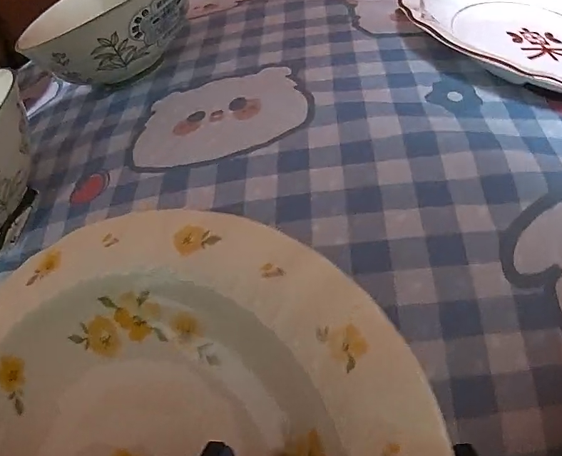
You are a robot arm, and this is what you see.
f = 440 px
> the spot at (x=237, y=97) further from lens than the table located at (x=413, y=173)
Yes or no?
Yes.
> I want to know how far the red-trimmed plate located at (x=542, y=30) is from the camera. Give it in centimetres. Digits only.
23.7
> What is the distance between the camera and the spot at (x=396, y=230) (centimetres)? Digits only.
16.9
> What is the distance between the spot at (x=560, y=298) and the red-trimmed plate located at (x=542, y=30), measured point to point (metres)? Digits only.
0.203
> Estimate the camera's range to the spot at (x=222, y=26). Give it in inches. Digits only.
12.3
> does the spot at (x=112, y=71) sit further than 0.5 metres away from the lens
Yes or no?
No.
